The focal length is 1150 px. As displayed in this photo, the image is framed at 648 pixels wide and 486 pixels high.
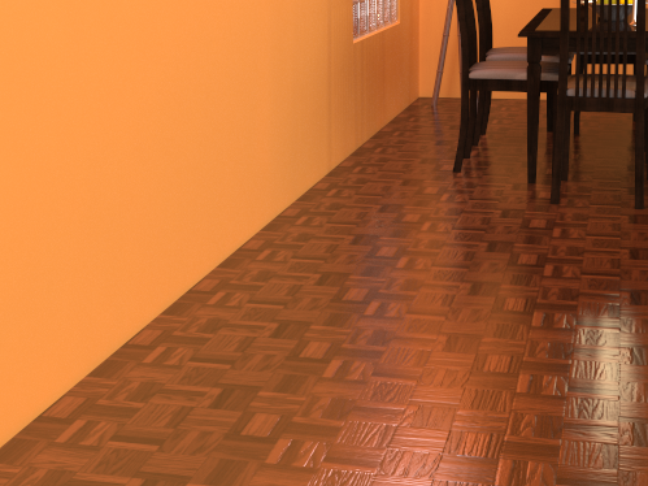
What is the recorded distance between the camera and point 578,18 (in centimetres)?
384

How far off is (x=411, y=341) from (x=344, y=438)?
549 mm

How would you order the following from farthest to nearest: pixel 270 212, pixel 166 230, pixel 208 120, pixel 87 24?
1. pixel 270 212
2. pixel 208 120
3. pixel 166 230
4. pixel 87 24

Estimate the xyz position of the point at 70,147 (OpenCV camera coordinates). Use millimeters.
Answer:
(-531, -201, 2414)

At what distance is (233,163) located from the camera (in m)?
3.44

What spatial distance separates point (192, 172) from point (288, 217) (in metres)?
0.82

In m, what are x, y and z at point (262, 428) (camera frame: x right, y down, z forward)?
(-0.12, 0.36, 2.28)

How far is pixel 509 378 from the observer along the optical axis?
2.49 meters

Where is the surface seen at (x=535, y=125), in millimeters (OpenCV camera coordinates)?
(791, -439, 4272)

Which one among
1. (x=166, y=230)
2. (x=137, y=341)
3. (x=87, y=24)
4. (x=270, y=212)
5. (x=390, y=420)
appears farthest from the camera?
(x=270, y=212)

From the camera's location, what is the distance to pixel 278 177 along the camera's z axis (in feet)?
12.8

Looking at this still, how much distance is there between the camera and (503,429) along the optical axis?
225cm

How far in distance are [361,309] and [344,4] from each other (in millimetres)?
2099

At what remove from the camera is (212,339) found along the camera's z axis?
9.06 feet

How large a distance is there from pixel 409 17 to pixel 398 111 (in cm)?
57

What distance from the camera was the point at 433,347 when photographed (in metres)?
2.68

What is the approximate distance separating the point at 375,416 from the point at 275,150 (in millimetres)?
1697

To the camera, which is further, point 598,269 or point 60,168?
point 598,269

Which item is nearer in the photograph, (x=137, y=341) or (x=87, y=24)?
(x=87, y=24)

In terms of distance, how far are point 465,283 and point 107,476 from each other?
1342 mm

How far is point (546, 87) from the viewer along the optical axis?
4367mm

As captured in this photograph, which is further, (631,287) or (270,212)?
(270,212)

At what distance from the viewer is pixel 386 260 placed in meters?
3.38
